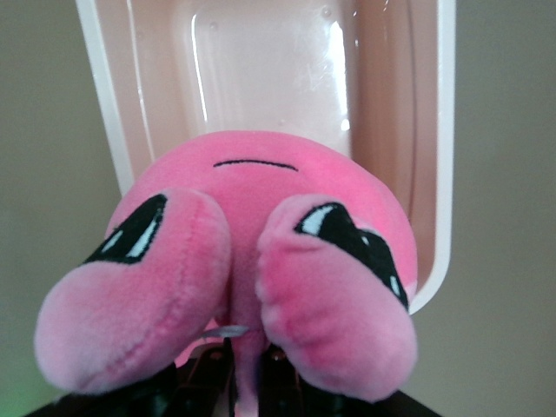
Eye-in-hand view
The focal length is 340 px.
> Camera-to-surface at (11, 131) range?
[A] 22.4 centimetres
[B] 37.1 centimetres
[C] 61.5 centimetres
[B] 37.1 centimetres
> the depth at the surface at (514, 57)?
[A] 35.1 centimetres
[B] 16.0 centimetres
[A] 35.1 centimetres
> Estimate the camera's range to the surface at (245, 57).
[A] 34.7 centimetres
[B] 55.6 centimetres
[A] 34.7 centimetres
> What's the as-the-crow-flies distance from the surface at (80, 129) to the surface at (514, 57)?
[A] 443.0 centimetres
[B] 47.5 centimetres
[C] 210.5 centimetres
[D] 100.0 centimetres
[B] 47.5 centimetres
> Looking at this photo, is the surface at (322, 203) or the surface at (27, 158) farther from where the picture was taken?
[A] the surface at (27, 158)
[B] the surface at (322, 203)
[A] the surface at (27, 158)
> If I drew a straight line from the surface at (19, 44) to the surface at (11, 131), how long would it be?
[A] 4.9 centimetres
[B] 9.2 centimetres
[B] 9.2 centimetres
